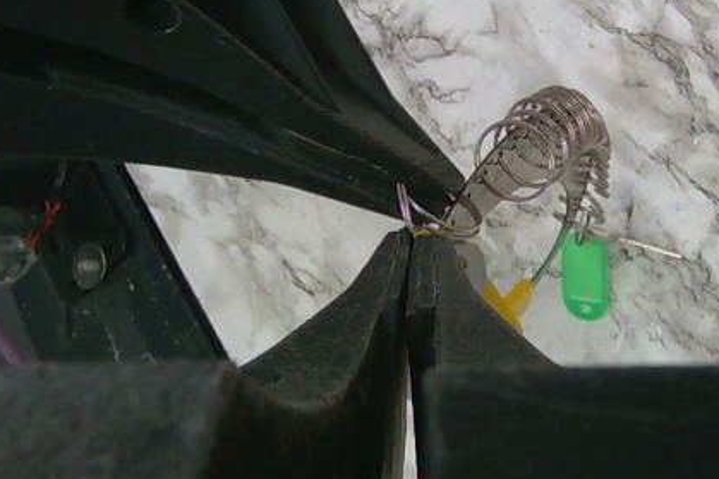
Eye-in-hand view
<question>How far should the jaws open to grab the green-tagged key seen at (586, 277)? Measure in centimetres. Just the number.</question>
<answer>2</answer>
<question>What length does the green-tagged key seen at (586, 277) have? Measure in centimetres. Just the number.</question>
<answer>4</answer>
